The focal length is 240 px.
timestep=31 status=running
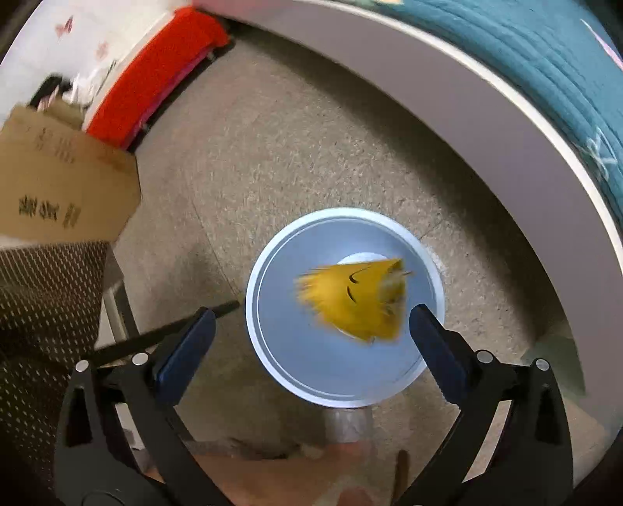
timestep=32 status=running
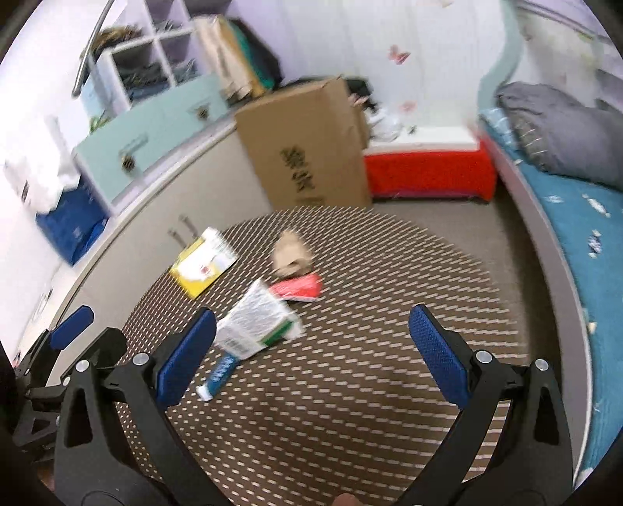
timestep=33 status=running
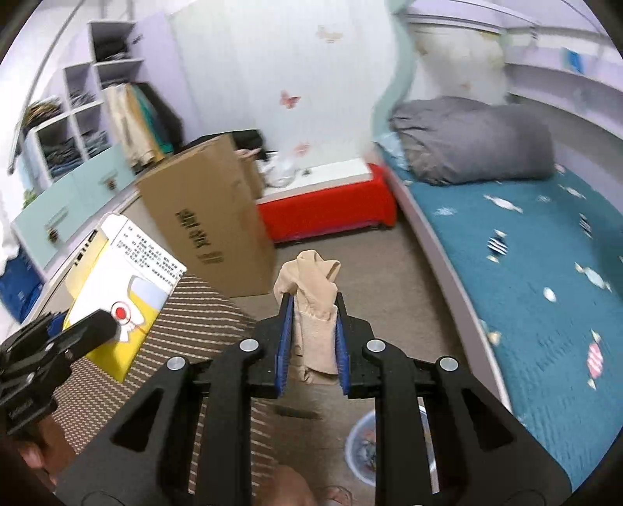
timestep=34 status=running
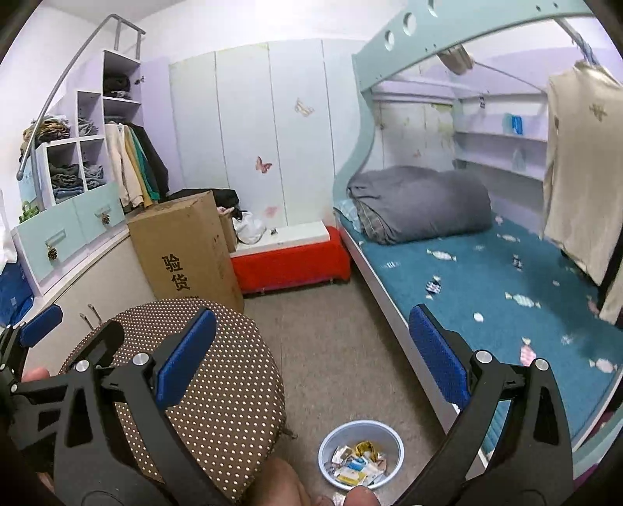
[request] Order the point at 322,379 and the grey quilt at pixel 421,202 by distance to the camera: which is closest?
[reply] The point at 322,379
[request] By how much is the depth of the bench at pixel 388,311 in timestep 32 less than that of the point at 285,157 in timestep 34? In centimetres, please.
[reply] 142.9 cm
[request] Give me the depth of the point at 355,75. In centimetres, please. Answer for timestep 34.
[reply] 144.4 cm
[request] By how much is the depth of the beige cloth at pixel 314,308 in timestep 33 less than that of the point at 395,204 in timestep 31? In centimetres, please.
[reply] 42.3 cm
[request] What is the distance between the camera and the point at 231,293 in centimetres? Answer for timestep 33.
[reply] 129.6 cm
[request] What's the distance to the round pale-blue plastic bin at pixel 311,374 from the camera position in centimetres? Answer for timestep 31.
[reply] 29.0 cm
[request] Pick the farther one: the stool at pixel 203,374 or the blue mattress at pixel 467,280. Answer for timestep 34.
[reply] The blue mattress
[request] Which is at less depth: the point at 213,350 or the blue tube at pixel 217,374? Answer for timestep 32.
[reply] The blue tube at pixel 217,374
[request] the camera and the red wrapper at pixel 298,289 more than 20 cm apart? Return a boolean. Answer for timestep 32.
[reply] True
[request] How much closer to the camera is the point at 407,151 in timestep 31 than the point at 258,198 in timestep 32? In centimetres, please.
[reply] 61.8 cm
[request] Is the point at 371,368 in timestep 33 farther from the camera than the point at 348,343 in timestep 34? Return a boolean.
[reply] False
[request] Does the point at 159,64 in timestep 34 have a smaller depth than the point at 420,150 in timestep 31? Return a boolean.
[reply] False
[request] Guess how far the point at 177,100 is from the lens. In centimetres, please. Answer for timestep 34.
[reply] 134.5 cm
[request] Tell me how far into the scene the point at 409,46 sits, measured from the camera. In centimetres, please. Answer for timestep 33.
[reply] 102.5 cm
